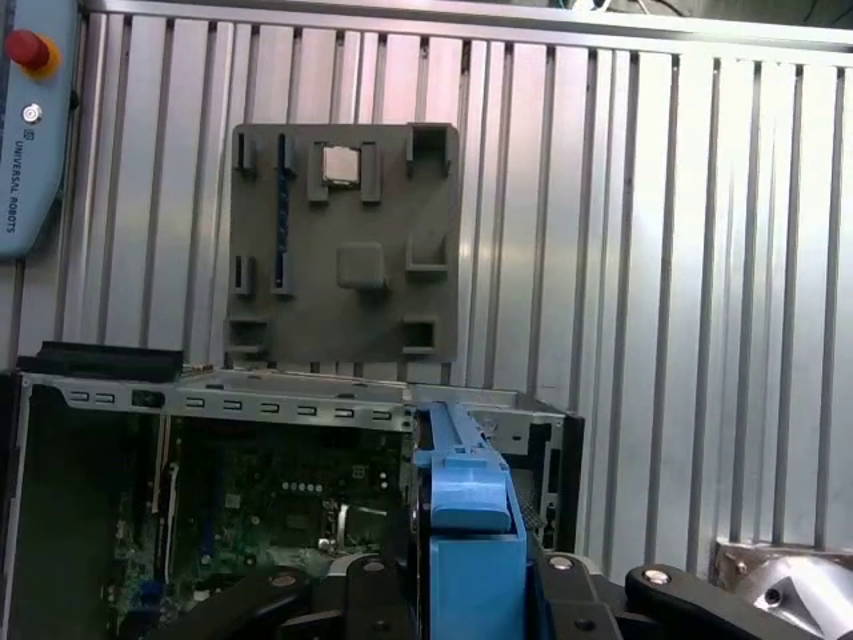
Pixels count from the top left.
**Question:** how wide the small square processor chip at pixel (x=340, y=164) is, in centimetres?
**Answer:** 3.2

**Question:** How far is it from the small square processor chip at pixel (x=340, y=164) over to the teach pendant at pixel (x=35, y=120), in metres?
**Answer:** 0.264

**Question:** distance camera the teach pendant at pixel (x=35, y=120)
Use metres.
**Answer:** 0.452

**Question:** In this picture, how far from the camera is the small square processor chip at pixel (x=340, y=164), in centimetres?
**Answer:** 47.2

